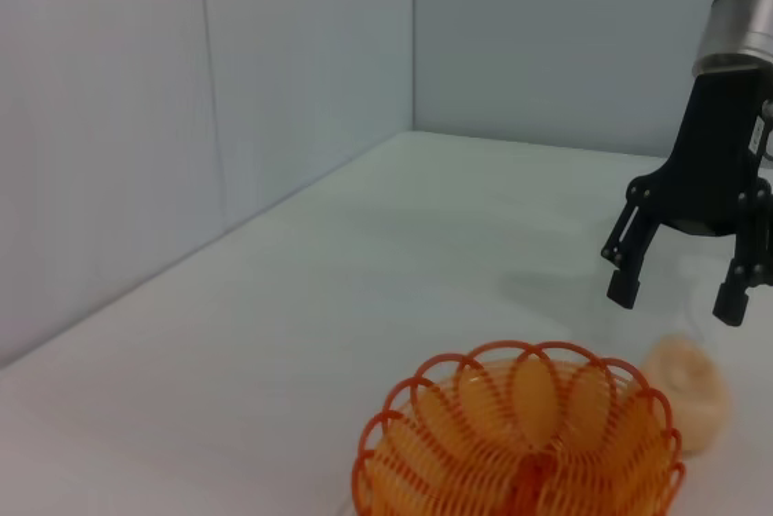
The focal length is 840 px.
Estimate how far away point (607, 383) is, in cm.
43.3
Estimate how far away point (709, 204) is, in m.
0.465
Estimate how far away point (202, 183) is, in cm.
65.8
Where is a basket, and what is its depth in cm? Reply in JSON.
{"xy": [521, 447], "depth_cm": 41.4}
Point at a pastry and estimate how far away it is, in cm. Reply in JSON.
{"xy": [688, 388], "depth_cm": 44.2}
